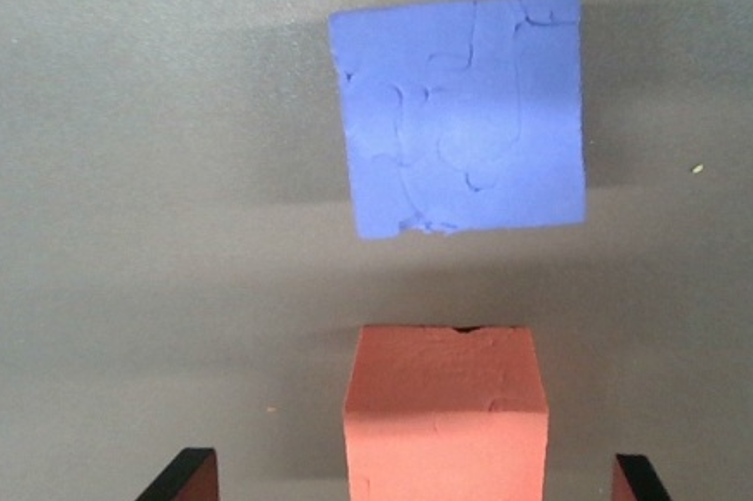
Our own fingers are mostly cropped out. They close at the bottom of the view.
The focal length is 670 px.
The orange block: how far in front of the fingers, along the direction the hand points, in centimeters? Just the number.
3.6
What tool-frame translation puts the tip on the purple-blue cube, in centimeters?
1.1 to the right / 9.3 up / 1.4 forward
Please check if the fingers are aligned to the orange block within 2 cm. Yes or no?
Yes.
